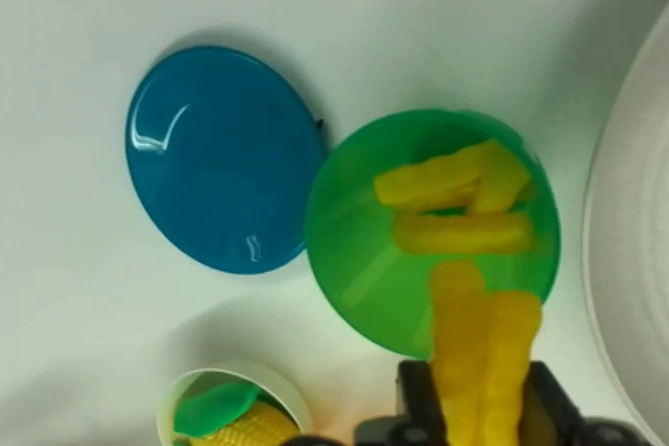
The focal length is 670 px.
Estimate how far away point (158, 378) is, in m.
0.36
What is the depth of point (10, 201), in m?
0.34
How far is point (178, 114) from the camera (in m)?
0.28
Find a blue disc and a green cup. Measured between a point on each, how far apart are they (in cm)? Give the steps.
Blue disc: pixel (223, 163), depth: about 28.5 cm
Green cup: pixel (351, 235), depth: about 22.4 cm
Gap across the image: about 6.6 cm
Depth gap = 28.5 - 22.4 = 6.1 cm
Total distance = sqrt(gap across the image^2 + depth gap^2) = sqrt(6.6^2 + 6.1^2) = 9.0 cm
